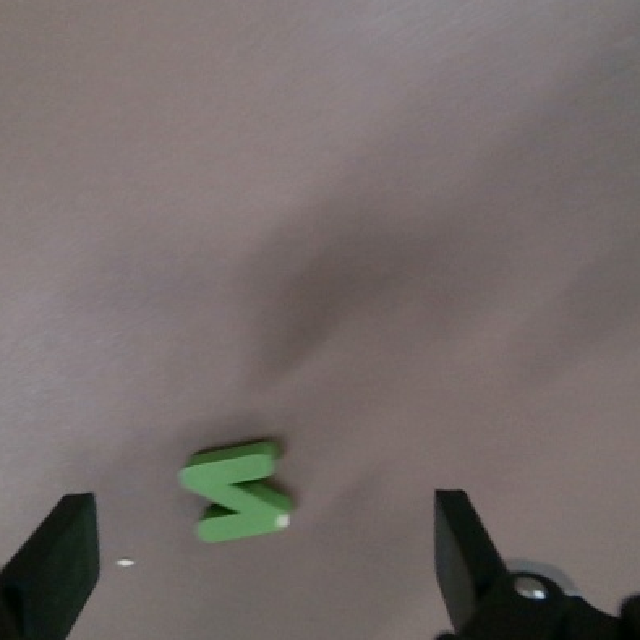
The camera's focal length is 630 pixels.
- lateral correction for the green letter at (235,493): left
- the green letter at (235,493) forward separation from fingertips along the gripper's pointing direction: 1.9 in
